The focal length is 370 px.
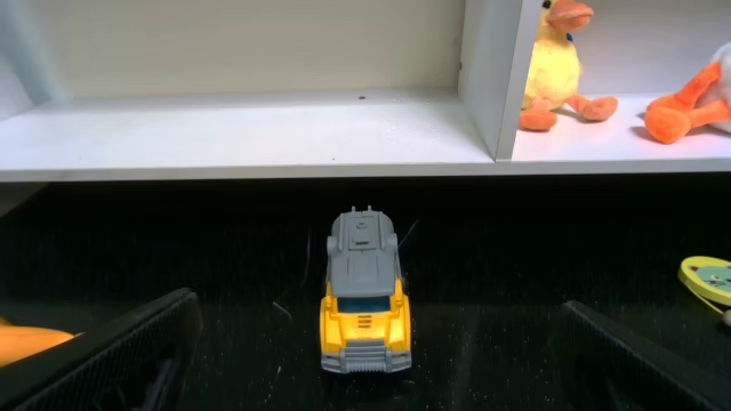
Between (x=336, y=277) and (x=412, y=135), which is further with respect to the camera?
(x=412, y=135)

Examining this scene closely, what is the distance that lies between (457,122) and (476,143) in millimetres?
47

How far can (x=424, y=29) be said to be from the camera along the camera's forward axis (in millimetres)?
415

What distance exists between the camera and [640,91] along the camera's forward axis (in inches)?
15.85

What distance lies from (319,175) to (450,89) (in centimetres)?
22.5

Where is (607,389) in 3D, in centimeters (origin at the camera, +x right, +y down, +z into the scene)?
(5.1, 3.7, 7.5)

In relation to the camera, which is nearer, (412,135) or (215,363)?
(215,363)

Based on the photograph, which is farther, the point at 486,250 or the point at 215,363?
the point at 486,250

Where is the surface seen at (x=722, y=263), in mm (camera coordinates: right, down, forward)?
(293, 45, 295)

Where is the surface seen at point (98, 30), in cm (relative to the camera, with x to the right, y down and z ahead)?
(-30.7, -21.0, 43.6)

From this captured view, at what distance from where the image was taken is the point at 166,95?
47.3 centimetres

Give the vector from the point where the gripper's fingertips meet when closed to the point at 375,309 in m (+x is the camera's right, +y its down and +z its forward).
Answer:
(0.011, 0.028, 0.132)

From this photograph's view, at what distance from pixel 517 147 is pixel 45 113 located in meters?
0.53

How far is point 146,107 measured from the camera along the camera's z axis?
438 mm

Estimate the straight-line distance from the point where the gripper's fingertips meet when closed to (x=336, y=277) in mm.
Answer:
134

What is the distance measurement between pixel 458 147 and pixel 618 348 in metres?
0.25

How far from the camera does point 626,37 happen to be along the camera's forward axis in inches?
14.74

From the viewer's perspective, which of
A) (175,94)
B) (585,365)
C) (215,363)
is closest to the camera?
(585,365)

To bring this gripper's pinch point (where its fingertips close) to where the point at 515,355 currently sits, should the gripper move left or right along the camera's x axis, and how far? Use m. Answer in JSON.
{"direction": "right", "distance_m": 0.109}

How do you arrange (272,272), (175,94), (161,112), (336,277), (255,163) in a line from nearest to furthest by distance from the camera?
(336,277) → (255,163) → (272,272) → (161,112) → (175,94)

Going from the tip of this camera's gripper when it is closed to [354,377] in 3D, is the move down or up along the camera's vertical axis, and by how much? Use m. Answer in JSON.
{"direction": "down", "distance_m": 0.078}

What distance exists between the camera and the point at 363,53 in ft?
1.42

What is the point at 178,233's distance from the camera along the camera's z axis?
39.0cm

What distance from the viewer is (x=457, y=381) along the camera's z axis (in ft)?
0.79

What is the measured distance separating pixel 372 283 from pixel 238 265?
0.17 metres

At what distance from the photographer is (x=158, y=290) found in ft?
1.06

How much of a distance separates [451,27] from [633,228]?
0.28 m
